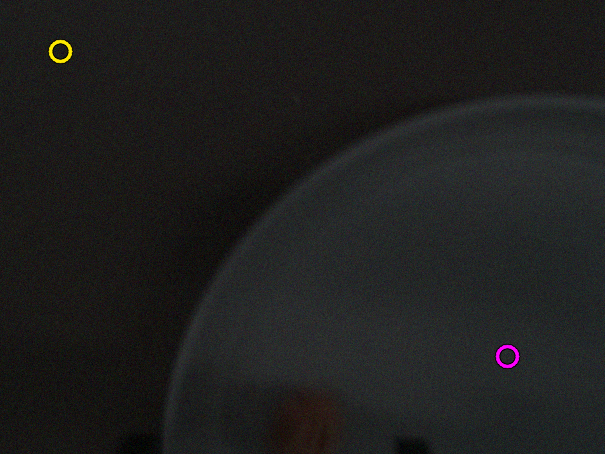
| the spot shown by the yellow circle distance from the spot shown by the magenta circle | 15.5 cm |
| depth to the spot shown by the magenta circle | 22.2 cm |
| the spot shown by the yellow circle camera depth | 20.7 cm |
